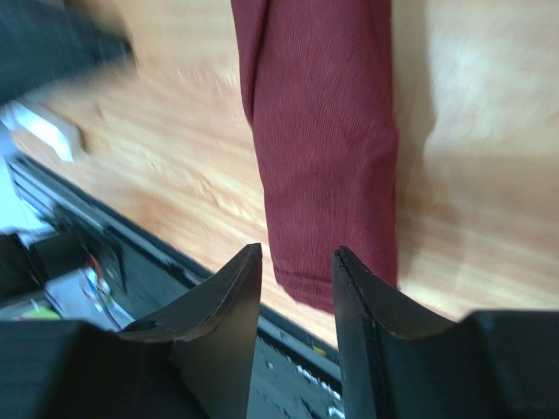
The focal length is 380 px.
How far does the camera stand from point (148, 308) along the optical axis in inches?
18.21

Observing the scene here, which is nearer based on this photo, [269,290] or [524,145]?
[524,145]

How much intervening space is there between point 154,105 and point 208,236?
0.392 ft

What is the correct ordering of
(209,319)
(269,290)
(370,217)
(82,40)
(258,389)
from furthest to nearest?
1. (258,389)
2. (269,290)
3. (370,217)
4. (82,40)
5. (209,319)

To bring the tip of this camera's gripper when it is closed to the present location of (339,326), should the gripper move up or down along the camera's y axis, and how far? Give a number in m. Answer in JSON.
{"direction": "down", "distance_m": 0.022}

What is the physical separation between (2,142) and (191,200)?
0.583 metres

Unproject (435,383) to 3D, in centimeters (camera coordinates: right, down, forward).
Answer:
(2.0, 2.2, 4.6)

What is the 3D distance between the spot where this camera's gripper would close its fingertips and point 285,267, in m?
0.086

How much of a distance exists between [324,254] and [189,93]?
16.0cm

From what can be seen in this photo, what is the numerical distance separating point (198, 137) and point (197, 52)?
61mm

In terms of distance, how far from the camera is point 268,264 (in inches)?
11.12

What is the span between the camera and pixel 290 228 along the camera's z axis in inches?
8.77

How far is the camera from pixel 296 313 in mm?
279

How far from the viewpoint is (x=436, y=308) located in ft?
0.641

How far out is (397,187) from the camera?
189mm

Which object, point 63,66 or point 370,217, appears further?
point 370,217

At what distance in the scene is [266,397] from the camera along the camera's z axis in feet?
1.115

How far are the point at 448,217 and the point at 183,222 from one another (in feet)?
0.792

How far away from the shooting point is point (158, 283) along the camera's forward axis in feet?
1.394

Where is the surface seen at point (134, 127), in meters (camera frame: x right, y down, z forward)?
(-0.133, -0.076, 0.352)

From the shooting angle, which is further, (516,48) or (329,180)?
(329,180)

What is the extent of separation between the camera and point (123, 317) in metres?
0.527

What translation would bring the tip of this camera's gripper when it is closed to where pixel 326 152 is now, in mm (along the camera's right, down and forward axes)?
(18, -45, 39)

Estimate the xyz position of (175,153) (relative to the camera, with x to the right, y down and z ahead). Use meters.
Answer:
(-0.087, -0.047, 0.319)

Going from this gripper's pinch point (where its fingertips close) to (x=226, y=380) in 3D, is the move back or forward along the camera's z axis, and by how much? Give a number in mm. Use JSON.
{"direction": "back", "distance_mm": 63}

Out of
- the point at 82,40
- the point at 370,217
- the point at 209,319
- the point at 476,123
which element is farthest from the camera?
the point at 370,217

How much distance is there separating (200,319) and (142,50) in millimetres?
286
